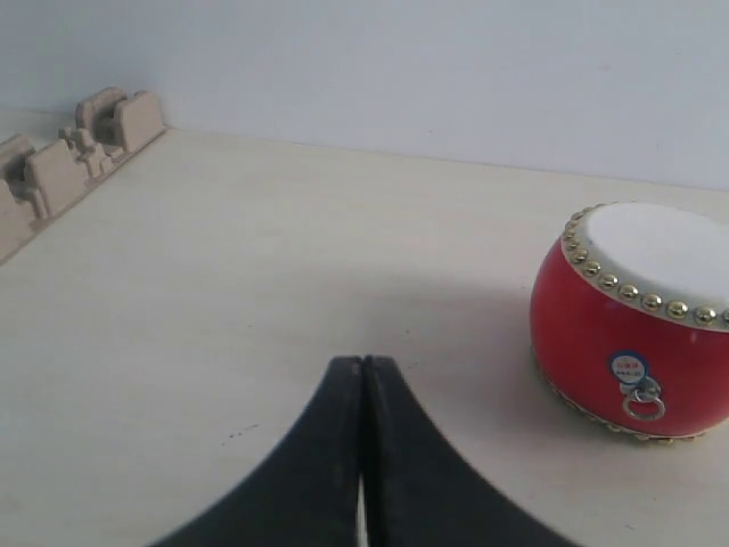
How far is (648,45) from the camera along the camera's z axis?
0.56 metres

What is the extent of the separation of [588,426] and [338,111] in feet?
1.43

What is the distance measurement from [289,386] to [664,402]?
8.54 inches

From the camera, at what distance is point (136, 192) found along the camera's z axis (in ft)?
1.85

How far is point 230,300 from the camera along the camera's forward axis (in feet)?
1.41

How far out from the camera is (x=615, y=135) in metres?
0.62

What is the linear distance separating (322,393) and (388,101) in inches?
22.46

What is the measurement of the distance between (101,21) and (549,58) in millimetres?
486

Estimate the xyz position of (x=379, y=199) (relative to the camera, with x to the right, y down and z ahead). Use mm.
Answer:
(18, -50, 580)

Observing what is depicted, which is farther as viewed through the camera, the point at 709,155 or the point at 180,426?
the point at 709,155

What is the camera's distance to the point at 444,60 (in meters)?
0.60

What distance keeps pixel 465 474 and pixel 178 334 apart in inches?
13.84

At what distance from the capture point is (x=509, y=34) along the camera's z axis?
57.4 centimetres

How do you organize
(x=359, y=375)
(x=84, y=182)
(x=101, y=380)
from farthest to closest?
(x=84, y=182)
(x=101, y=380)
(x=359, y=375)

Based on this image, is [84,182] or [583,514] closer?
[583,514]

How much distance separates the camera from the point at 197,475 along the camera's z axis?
0.30m

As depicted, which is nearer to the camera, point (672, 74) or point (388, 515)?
point (388, 515)

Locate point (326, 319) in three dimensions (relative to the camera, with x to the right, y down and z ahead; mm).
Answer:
(-27, 53, 417)

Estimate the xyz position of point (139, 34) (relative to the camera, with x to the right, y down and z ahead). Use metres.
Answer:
(-0.247, -0.237, 0.628)

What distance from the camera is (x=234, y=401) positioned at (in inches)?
13.69

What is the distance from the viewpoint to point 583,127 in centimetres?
61.9

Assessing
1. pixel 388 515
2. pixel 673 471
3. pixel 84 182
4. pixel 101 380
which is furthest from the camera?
pixel 84 182

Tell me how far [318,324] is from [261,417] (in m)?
0.09
